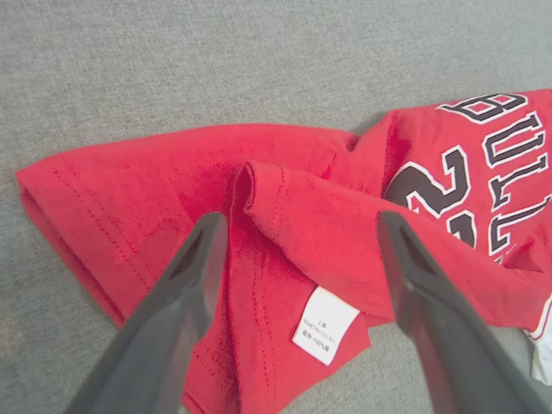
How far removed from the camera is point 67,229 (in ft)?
0.468

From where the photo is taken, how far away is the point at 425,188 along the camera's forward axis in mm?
219

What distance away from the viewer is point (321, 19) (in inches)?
9.94

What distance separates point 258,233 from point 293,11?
0.150 metres

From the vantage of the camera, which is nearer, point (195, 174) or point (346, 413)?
point (195, 174)

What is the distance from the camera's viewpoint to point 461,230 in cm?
23.2

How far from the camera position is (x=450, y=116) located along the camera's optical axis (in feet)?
0.771

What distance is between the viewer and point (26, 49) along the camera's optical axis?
0.162 m

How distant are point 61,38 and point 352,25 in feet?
0.607

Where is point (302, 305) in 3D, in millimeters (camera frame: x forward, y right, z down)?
(194, 13, 49)

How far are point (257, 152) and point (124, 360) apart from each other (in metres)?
0.133

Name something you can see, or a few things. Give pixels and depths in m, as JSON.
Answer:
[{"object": "red cloth", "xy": [138, 193], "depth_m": 0.157}, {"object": "label", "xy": [325, 325], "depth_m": 0.196}]

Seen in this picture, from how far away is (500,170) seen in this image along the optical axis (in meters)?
0.240

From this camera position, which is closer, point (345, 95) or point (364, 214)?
point (364, 214)

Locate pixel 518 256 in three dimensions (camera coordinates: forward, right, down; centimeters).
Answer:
(28.6, 19.0, 3.9)

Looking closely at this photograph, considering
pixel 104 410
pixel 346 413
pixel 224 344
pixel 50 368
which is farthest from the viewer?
pixel 346 413

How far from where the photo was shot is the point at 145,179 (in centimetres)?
15.9

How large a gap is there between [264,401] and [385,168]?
0.452ft
